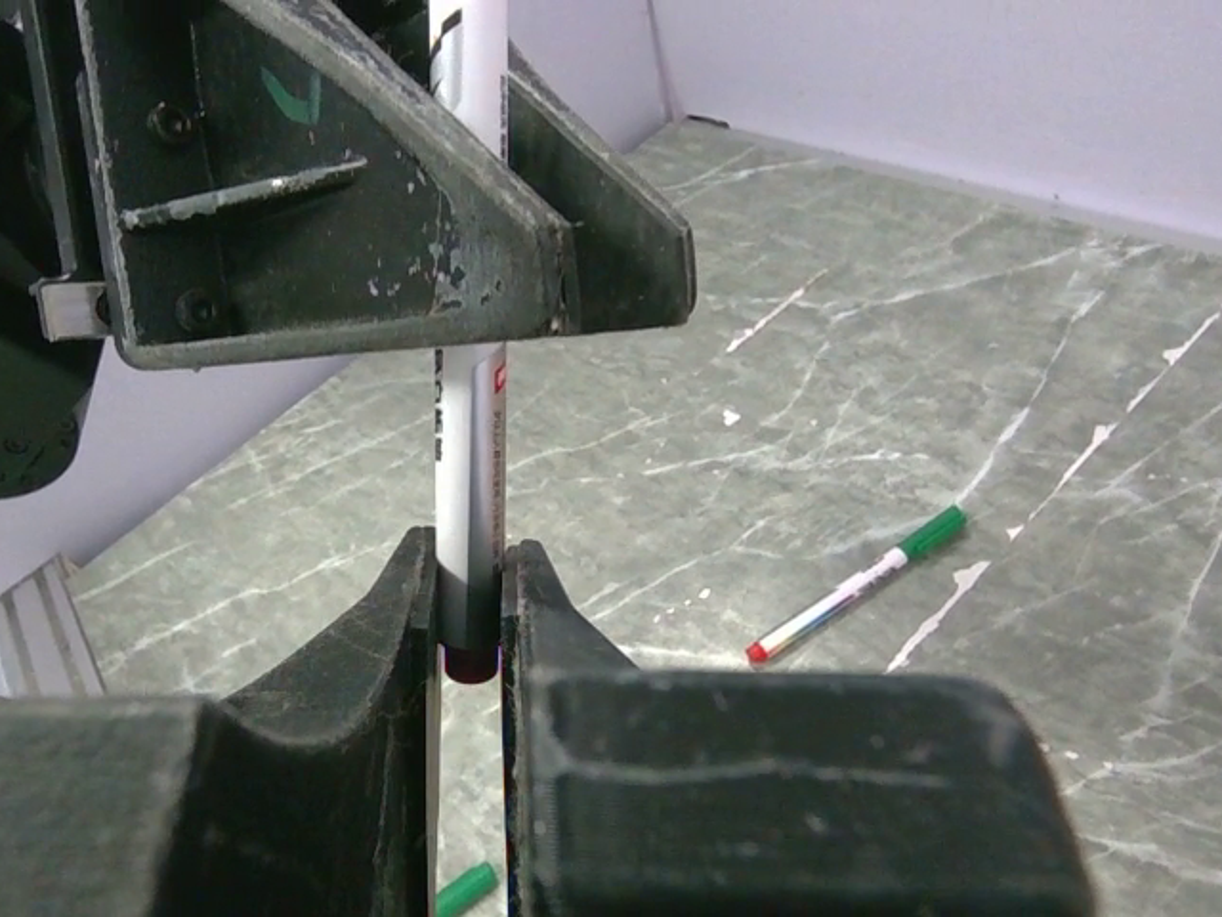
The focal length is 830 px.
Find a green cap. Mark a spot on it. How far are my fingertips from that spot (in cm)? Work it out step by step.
Where the fingertips would meet: pixel (485, 559), depth ≈ 14.9 cm
Green cap: pixel (944, 526), depth ≈ 44.0 cm
Forward = object depth - fingertip depth = 44.0 - 14.9 = 29.1 cm
Right of the fingertips ≈ 23.4 cm
Down from the fingertips ≈ 1.9 cm
Straight-line distance = √(forward² + right² + down²) = √(29.1² + 23.4² + 1.9²) = 37.4 cm
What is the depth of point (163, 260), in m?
0.133
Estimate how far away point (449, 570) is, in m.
0.126
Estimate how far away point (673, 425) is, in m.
0.565
